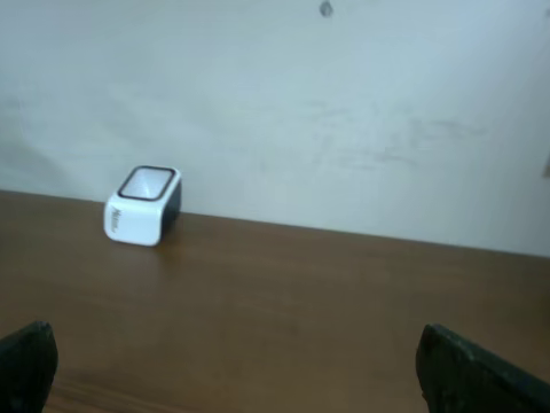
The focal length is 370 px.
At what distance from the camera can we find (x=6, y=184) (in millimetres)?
688

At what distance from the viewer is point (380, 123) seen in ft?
1.92

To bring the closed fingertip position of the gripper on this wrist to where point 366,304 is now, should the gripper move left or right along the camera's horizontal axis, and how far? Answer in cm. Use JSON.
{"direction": "right", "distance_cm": 11.9}

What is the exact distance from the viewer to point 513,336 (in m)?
0.44

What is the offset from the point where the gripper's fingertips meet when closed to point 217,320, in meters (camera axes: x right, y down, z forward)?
(-0.054, 0.091, 0.311)

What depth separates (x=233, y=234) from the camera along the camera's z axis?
603mm

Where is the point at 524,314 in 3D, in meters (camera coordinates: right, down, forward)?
(0.296, 0.130, 0.477)

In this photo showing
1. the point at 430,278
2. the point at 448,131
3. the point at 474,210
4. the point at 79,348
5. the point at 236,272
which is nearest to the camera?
the point at 79,348

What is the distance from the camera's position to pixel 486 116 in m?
0.57

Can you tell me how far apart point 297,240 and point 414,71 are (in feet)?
0.98

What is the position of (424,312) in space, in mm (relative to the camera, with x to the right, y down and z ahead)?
(175, 125, 458)

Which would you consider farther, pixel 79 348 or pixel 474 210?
pixel 474 210

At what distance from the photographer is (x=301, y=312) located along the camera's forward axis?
434mm

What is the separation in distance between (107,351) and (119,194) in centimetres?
26.3

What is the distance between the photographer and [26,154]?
66.2cm

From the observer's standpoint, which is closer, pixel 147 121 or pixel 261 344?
pixel 261 344

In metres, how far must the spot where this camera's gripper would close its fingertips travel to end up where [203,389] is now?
0.26

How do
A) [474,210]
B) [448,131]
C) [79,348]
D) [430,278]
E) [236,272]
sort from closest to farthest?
[79,348] < [236,272] < [430,278] < [448,131] < [474,210]

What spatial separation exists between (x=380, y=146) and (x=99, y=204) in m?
0.50

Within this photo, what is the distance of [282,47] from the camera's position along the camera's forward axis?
55.9 centimetres

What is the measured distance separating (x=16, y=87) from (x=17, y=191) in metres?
0.20

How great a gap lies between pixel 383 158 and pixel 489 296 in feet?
0.78

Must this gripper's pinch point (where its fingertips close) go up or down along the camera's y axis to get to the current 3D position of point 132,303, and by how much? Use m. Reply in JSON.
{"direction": "down", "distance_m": 0.078}

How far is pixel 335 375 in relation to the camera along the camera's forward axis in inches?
13.89

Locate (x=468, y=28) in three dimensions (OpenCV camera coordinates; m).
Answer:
(0.258, -0.240, 0.528)

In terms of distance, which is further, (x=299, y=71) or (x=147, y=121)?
(x=147, y=121)

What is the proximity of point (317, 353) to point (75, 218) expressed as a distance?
464 mm
